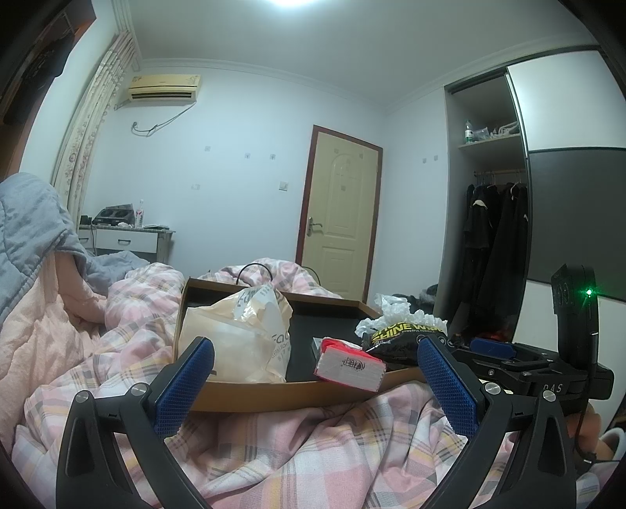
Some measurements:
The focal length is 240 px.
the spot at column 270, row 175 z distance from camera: 217 centimeters
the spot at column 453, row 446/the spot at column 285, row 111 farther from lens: the spot at column 285, row 111
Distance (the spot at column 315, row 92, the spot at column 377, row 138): 93 centimeters
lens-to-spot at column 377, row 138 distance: 258 centimeters
